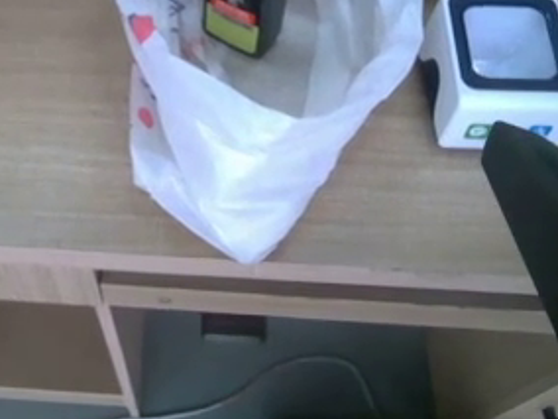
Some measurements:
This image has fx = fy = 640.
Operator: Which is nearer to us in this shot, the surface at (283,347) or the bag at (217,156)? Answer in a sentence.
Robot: Comparing the surface at (283,347) and the bag at (217,156), the smaller distance from the camera belongs to the bag at (217,156).
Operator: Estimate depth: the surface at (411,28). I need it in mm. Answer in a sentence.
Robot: The surface at (411,28) appears at a camera distance of 502 millimetres.
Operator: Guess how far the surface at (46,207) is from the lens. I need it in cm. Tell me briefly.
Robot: The depth of the surface at (46,207) is 45.3 centimetres.
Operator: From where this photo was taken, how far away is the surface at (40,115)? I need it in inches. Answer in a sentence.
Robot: The surface at (40,115) has a depth from the camera of 19.4 inches.
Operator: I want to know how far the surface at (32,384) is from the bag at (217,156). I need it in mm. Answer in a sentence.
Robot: Going straight from the surface at (32,384) to the bag at (217,156) covers 721 millimetres.
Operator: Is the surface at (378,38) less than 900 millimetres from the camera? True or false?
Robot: True
